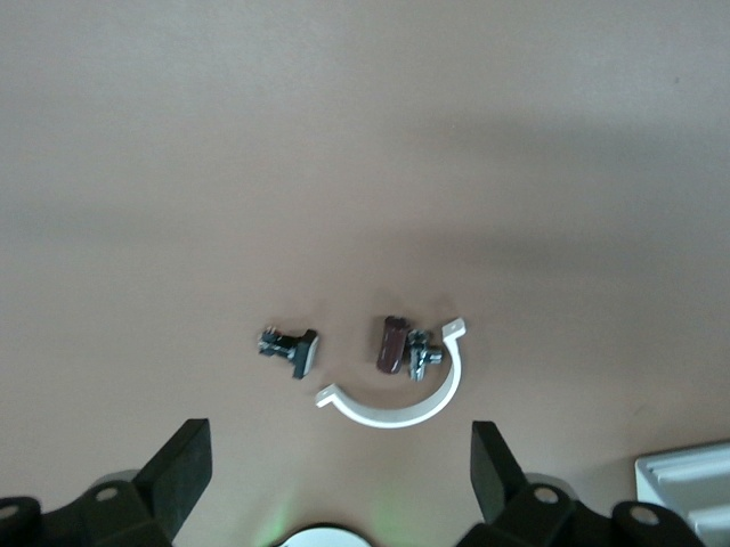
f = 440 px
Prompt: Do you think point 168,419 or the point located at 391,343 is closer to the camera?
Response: the point located at 391,343

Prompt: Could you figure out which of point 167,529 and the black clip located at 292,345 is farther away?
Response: the black clip located at 292,345

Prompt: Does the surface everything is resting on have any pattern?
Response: No, it's mostly plain and smooth.

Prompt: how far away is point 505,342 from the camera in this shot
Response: about 51.7 cm

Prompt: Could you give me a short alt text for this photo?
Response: A few small objects, including a curved white piece, lie on a plain surface in front of a black gripper.

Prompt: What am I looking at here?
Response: It's a view over a beige-grey surface with a white arc-shaped piece, a dark brown cylinder and two small dark, shiny items, with black gripper jaws at the bottom and part of a pale tray-like object at the right.

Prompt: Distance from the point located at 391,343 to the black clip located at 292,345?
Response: about 11.3 cm

